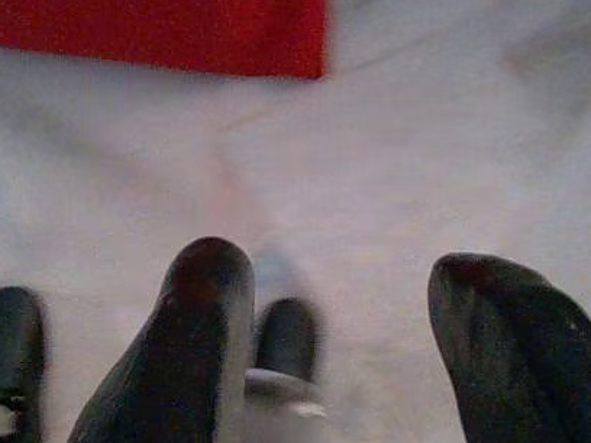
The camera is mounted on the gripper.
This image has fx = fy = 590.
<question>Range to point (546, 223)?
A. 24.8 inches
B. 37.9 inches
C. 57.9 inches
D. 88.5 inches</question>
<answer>A</answer>
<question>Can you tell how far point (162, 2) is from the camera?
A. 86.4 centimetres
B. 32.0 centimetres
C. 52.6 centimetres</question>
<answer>C</answer>
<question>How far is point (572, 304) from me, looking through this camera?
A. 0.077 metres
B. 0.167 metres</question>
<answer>A</answer>
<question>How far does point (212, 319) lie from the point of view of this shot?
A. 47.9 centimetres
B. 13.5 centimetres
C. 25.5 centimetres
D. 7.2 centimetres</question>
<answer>D</answer>
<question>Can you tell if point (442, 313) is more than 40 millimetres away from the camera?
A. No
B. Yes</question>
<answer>B</answer>
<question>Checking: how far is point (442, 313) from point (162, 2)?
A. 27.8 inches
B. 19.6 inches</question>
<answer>B</answer>
